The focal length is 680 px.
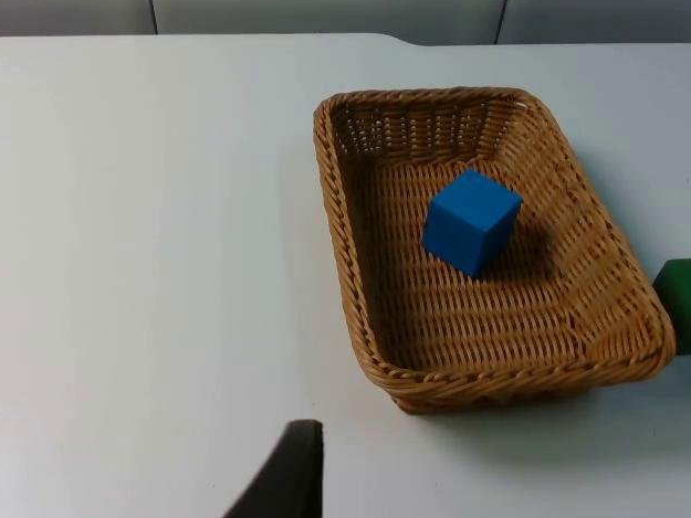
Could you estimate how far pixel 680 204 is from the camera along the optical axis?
59.9cm

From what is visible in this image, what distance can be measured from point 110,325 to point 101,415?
72 millimetres

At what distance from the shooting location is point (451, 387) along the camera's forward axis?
382mm

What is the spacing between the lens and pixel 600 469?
0.425m

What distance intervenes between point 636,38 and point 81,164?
2.203ft

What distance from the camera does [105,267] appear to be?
516 mm

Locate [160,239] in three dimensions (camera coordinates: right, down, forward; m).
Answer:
(-0.146, -0.016, 0.538)

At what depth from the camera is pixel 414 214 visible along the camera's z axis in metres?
0.560

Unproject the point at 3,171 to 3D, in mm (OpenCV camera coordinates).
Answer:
(-288, -74, 582)

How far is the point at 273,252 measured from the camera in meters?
0.536

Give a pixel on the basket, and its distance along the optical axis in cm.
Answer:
(337, 215), 47.7 cm

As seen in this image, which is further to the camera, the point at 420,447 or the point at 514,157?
the point at 514,157

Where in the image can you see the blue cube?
(472, 222)

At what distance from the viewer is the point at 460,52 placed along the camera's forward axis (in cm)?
75.1

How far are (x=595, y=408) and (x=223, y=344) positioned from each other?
0.842 ft

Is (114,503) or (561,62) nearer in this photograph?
(114,503)

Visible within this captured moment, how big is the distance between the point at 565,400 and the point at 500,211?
138 mm

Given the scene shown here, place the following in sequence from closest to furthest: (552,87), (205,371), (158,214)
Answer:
(205,371), (158,214), (552,87)

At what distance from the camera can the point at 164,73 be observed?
694 mm
